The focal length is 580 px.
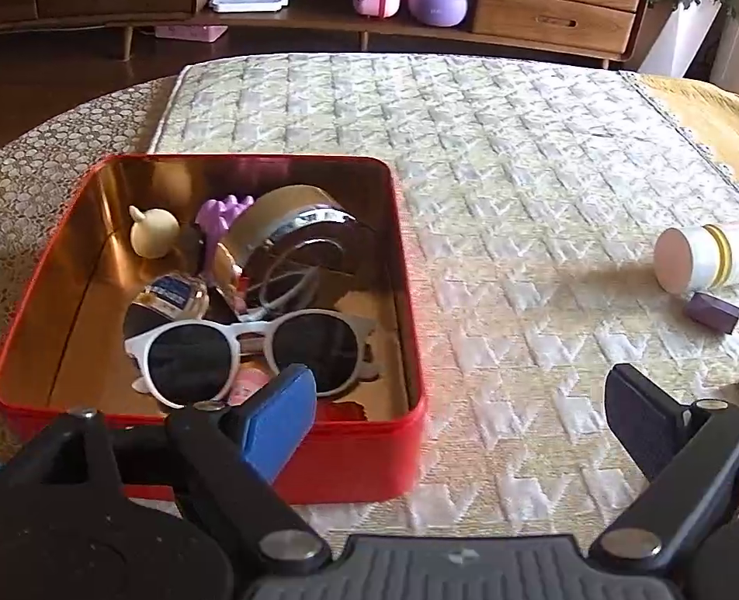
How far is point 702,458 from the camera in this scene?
0.244 ft

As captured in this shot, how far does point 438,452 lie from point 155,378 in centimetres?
13.9

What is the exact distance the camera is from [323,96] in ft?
1.67

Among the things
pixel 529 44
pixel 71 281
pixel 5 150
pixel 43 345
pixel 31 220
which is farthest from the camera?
pixel 529 44

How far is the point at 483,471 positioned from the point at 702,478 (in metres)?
0.20

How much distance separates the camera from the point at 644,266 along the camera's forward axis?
373 mm

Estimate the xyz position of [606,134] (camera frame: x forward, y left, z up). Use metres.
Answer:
(0.508, -0.225, 0.157)

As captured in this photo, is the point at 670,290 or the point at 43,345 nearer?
the point at 43,345

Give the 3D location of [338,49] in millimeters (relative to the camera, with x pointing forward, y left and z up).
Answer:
(1739, 118, 792)

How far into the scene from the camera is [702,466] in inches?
2.85

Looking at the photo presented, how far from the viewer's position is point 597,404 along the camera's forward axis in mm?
291

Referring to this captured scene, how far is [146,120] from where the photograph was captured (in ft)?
1.59

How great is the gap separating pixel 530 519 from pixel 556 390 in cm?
7.9

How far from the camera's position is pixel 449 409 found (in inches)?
11.38

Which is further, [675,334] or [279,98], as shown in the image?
[279,98]

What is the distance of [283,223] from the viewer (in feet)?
0.84

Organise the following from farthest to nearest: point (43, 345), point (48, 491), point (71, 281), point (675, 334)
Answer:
point (675, 334), point (71, 281), point (43, 345), point (48, 491)

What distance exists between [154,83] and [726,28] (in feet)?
6.14

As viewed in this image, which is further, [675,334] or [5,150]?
[5,150]

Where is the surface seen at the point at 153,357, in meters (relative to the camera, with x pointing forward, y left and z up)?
(0.268, 0.105, -0.029)

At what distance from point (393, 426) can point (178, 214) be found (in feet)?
0.71

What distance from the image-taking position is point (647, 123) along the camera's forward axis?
21.20 inches

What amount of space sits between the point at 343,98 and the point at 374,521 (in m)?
0.39
